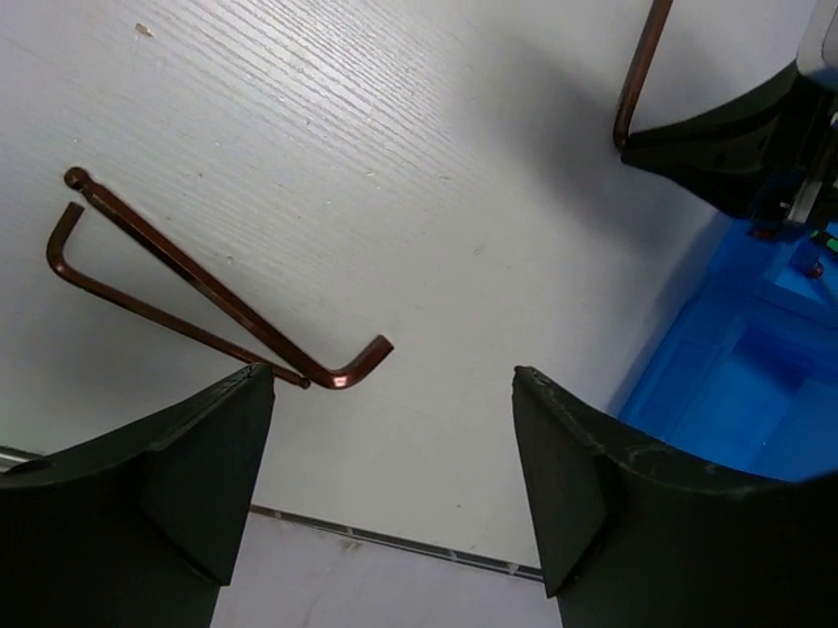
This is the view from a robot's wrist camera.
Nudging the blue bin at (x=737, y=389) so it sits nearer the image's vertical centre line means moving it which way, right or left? left
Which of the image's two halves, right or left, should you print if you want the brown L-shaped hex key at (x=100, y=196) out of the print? right
